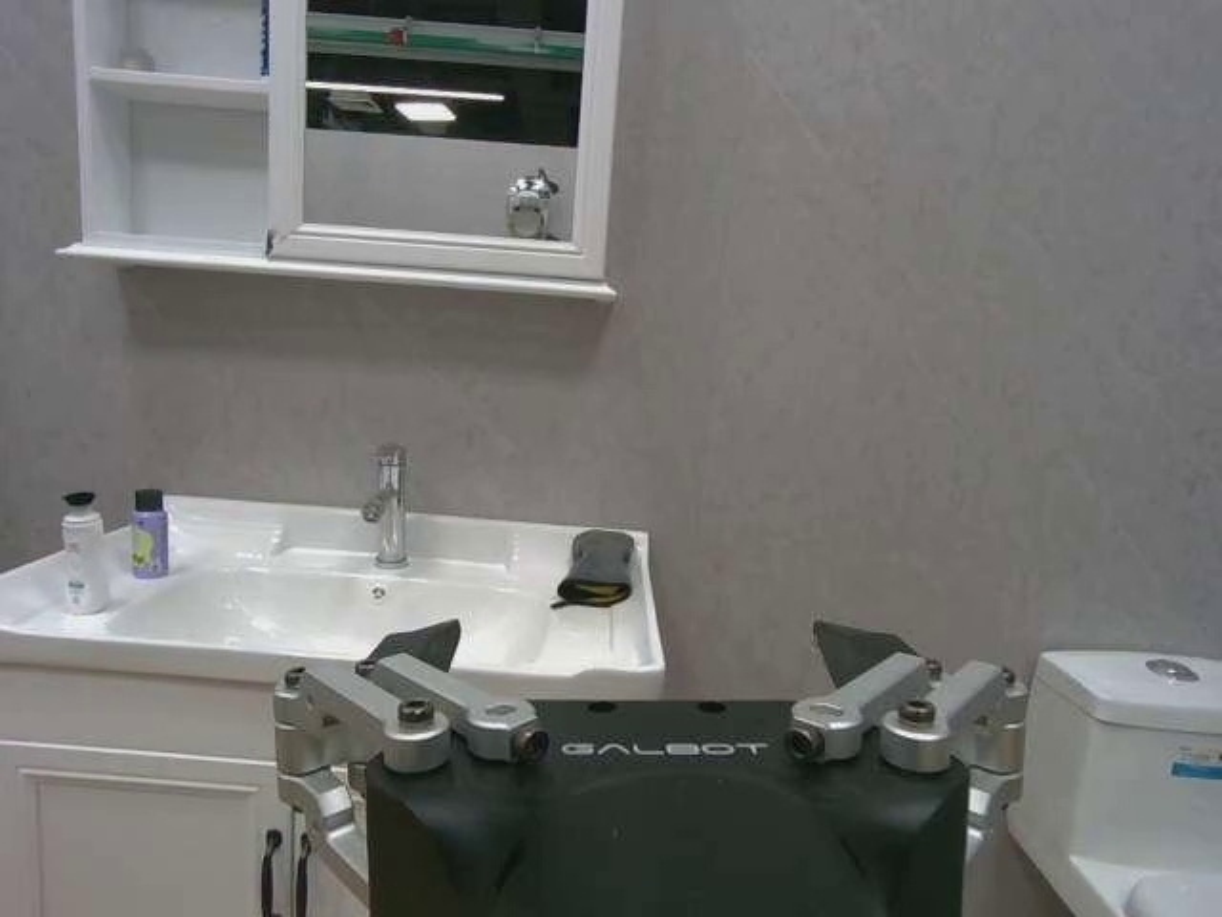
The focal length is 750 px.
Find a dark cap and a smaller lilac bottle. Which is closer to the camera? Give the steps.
Dark cap: at (79, 499), depth ≈ 83.5 cm
Smaller lilac bottle: at (151, 537), depth ≈ 98.4 cm
Depths: 83.5 < 98.4
Closer: dark cap
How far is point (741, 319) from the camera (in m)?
1.107
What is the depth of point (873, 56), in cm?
103.6
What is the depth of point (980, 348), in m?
1.099
